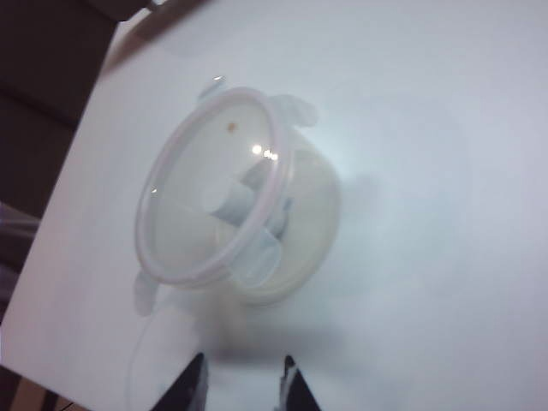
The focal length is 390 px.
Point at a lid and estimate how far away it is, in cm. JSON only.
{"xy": [214, 186], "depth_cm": 29.9}
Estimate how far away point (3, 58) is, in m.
2.547
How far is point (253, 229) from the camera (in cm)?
22.8
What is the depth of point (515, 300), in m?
0.200
